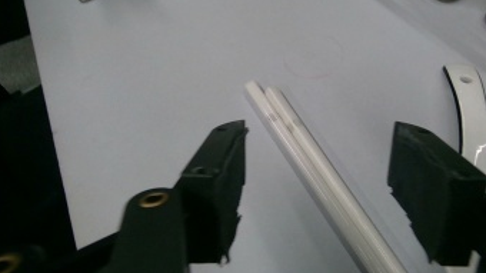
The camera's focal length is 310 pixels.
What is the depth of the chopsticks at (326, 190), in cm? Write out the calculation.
Physical size: about 1.6 cm
Endpoints: (316, 198), (342, 180)
Apparent size = sqrt((342 - 316)^2 + (198 - 180)^2) = 32 px
Depth = focal length * physical size / apparent size = 310 * 1.6 / 32 = 15.5 cm
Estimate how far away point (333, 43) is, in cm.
20.7
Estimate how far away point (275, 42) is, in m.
0.216
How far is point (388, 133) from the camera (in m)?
0.166
